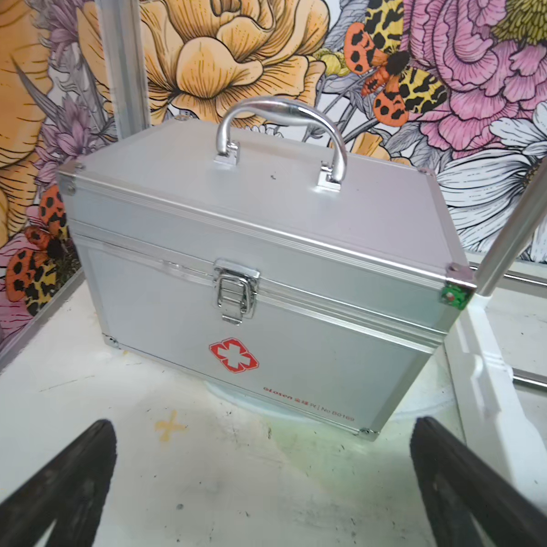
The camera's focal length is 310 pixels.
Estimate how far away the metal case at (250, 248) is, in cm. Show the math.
Real span ≈ 23.7 cm
Opposite edges: (60, 180), (453, 321)
Span in pixels = sqrt((453 - 60)^2 + (321 - 180)^2) = 418 px
Distance = focal length * real span / span in pixels = 310 * 23.7 / 418 = 17.6 cm
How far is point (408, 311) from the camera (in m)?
0.16
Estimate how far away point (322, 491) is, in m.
0.22
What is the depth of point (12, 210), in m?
0.29
